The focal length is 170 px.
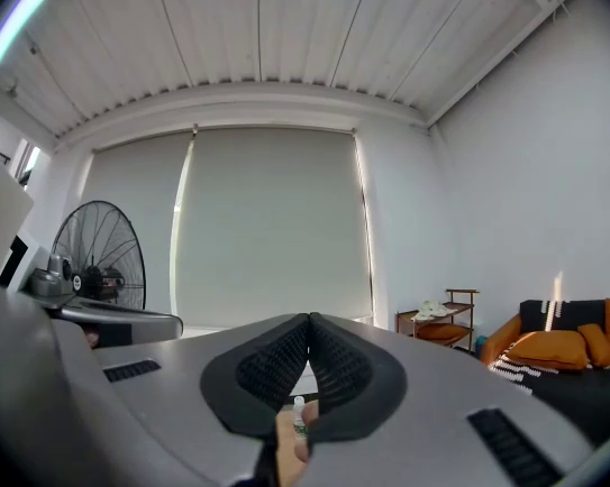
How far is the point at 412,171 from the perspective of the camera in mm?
1813

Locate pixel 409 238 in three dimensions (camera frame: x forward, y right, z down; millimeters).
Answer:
(1664, 1118, -40)

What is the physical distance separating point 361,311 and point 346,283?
353 mm

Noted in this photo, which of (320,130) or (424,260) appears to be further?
(320,130)

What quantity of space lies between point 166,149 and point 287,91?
171.1 cm

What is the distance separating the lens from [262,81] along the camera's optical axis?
61.16 inches

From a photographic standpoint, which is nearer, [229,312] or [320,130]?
[229,312]

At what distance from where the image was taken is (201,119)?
65.67 inches

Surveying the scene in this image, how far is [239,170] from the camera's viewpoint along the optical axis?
1763 mm

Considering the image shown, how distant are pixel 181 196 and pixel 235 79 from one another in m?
1.594

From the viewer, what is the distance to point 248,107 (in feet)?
5.350

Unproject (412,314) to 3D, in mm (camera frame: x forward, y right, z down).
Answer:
(1464, 1047, 716)

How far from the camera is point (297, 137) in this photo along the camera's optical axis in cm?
191.7

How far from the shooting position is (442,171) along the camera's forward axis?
76.03 inches

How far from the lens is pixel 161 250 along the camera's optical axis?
1.538m

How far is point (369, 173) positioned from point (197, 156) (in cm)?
207.3

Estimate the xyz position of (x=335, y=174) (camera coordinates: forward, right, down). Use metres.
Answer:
(1.909, 0.362, -0.818)

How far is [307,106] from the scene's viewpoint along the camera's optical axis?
1.730 meters

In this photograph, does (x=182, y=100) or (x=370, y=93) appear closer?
(x=182, y=100)

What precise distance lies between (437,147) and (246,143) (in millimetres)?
2713

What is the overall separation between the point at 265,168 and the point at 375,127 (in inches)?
59.97
